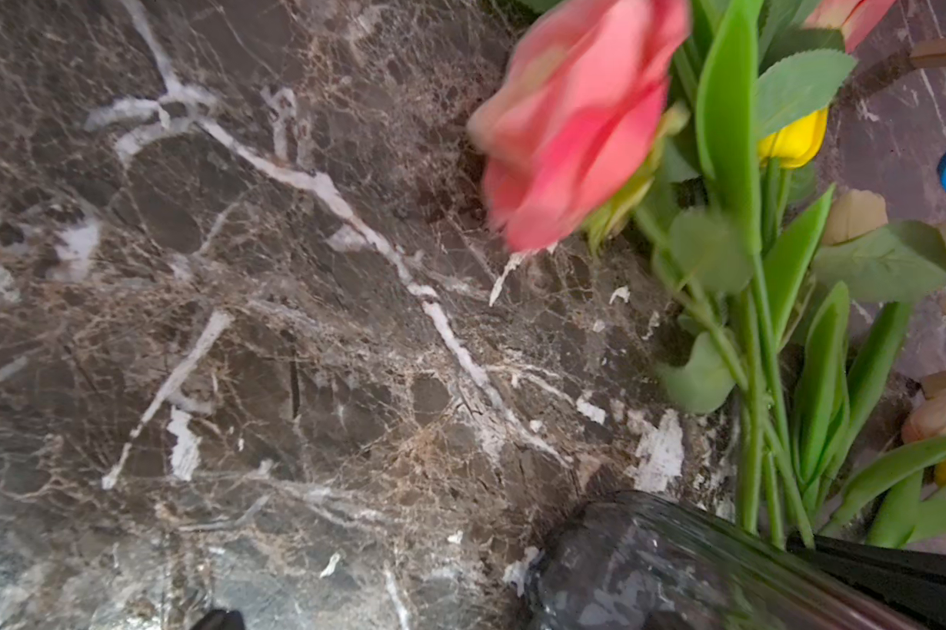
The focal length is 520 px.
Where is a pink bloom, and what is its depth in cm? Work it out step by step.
Position in the image: (562, 130)
Endpoints: (510, 62), (649, 151)
Size in pixels = √((649 − 510)² + (151 − 62)²) = 165 px
Physical size ≈ 5.0 cm
Distance from the camera = focal length × physical size ÷ size in pixels = 520 × 5.0 ÷ 165 = 15.8 cm
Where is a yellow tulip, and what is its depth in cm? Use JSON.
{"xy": [783, 149], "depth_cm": 22.7}
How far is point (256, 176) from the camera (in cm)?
15.9
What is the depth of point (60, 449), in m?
0.14
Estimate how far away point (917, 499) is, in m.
0.35
